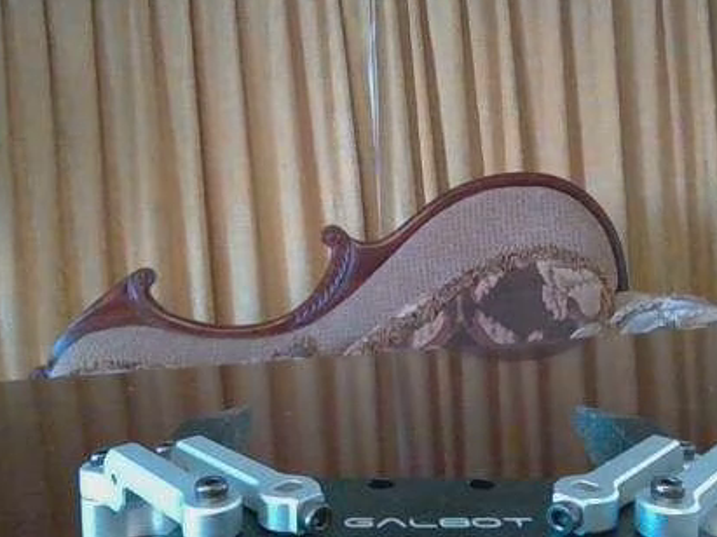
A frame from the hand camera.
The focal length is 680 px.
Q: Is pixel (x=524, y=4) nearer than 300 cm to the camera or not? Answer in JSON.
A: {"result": true}
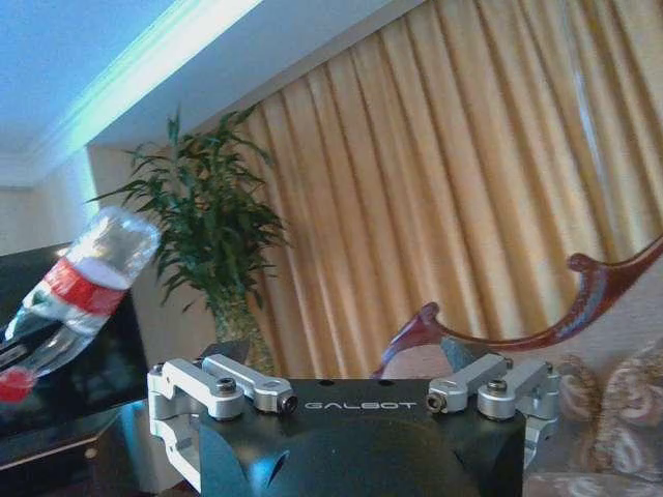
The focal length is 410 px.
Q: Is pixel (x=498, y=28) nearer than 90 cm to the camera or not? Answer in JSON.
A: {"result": false}
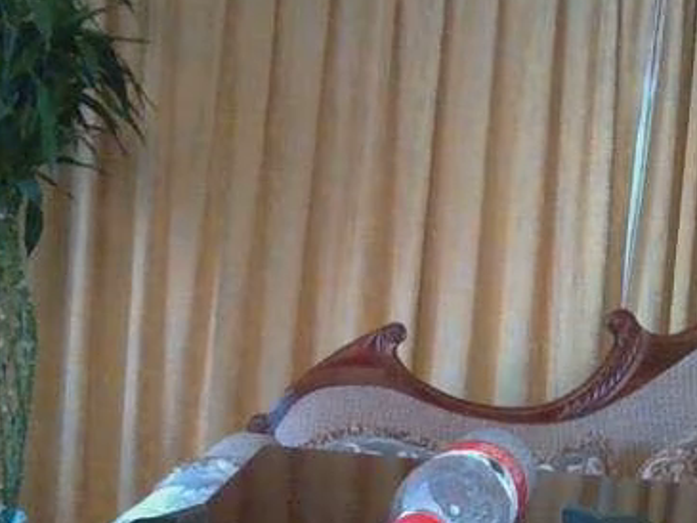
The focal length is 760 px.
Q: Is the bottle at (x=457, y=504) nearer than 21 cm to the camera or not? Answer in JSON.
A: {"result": false}
